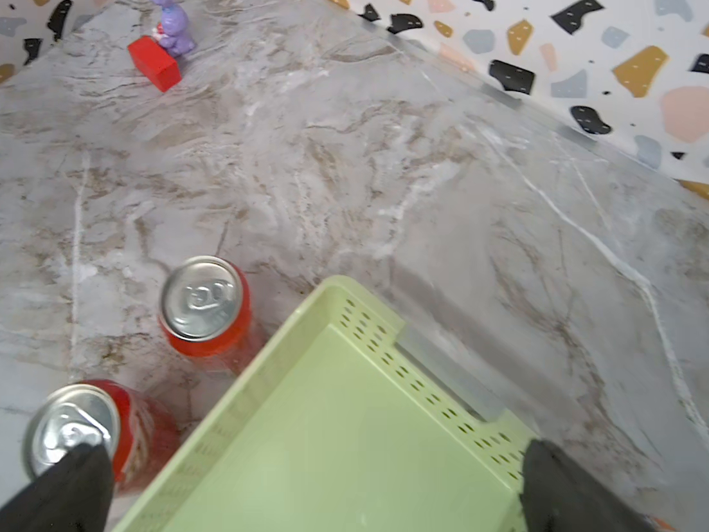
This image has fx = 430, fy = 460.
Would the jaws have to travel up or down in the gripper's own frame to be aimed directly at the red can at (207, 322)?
Down.
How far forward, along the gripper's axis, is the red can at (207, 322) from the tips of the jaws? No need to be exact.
6 inches.
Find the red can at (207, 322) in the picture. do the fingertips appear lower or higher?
Lower.
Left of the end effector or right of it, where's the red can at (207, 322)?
Left.
